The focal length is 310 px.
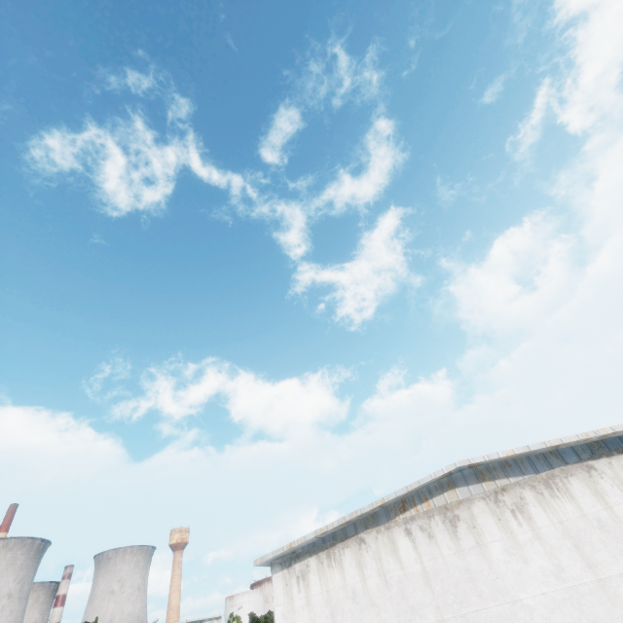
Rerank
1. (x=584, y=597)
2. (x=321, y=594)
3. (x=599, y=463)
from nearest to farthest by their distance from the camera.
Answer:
1. (x=584, y=597)
2. (x=599, y=463)
3. (x=321, y=594)

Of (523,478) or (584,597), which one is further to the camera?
(523,478)

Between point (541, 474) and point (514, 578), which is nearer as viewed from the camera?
point (514, 578)

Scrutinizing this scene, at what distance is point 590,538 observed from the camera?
913cm

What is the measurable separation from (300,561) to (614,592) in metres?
9.51

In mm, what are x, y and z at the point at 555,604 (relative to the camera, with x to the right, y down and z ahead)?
(6807, 8193, 8695)

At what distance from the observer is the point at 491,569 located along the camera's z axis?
9.62 m

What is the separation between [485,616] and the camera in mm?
9125

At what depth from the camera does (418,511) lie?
11258 millimetres

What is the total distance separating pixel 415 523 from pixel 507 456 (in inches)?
158

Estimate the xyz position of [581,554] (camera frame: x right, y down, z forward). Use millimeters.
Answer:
(7832, 7042, 9031)

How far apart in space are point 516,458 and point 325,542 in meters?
7.66

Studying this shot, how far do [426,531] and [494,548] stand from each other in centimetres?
202

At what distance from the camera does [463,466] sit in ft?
36.4

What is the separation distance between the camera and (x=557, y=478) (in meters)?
10.2

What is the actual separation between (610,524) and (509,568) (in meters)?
3.20

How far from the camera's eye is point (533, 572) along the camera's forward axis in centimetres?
921

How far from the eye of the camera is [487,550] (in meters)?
9.91

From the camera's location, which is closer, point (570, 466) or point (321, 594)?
point (570, 466)

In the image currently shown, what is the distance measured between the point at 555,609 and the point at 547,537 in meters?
1.68

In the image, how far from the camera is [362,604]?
411 inches

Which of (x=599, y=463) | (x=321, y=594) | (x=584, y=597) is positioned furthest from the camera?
(x=321, y=594)

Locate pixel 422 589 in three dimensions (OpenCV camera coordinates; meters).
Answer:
(3.59, 8.94, 10.02)
